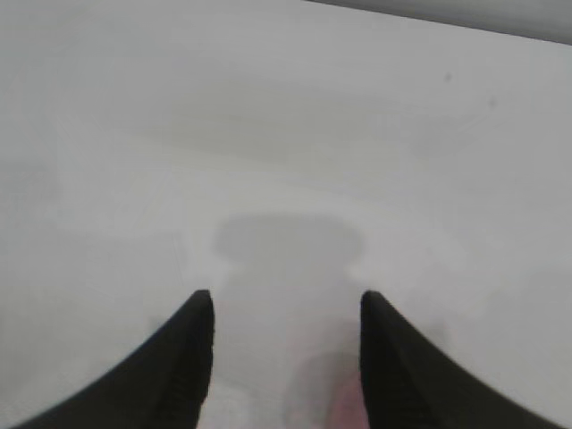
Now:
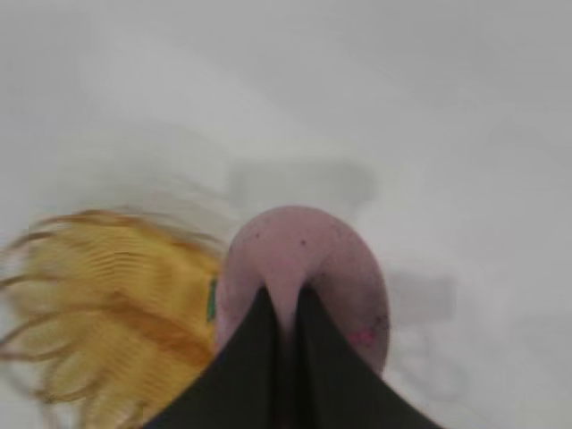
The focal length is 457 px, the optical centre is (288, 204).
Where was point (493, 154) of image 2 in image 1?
[262, 238]
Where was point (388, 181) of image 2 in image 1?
[174, 303]
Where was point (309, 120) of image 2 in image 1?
[78, 271]
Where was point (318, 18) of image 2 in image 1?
[58, 171]
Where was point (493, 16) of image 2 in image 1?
[223, 113]
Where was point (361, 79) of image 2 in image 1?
[116, 214]
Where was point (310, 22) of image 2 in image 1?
[52, 178]
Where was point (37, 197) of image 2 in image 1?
out of view
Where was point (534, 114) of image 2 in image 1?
[286, 188]
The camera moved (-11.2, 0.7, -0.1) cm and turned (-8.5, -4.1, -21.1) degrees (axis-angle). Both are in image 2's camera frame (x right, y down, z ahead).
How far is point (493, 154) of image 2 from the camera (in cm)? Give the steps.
Match in image 1: (262, 238)
Lens distortion: small
Without the rotation = (262, 238) rotated by (8.5, 4.1, 21.1) degrees = (296, 166)
Shift in x = 296 − 493 = -197 px
Pixels from centre = 296 − 288 = 8 px
Depth = (focal length × move right − pixels from centre × move ahead) / shift = (457 × (-11.2) − 8 × (-0.1)) / (-197) = (-5118.4 − (-0.8)) / (-197) = -5117.6 / (-197) = 26.0 cm
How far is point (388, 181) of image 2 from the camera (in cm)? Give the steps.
Match in image 1: (174, 303)
Lens distortion: small
Without the rotation = (174, 303) rotated by (8.5, 4.1, 21.1) degrees = (194, 194)
Shift in x = 194 − 388 = -194 px
Pixels from centre = 194 − 288 = -94 px
Depth = (focal length × move right − pixels from centre × move ahead) / shift = (457 × (-11.2) − (-94) × (-0.1)) / (-194) = (-5118.4 − 9.4) / (-194) = -5127.8 / (-194) = 26.4 cm
